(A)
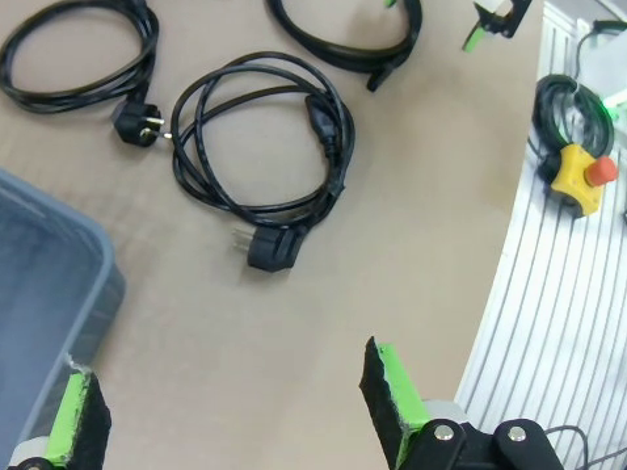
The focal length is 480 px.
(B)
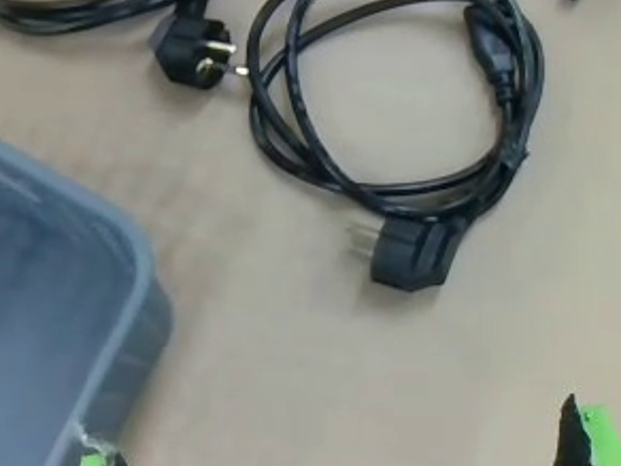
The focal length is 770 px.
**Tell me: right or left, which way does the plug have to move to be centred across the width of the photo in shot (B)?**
right

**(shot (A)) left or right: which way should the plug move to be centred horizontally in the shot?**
right

